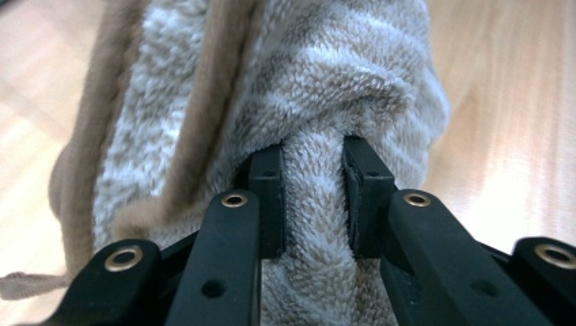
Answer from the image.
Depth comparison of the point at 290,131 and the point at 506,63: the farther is the point at 506,63.
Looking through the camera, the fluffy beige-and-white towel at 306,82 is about 9.1 centimetres away.
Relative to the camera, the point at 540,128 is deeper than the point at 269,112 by 5.3 centimetres.
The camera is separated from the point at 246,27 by 8.2 centimetres.
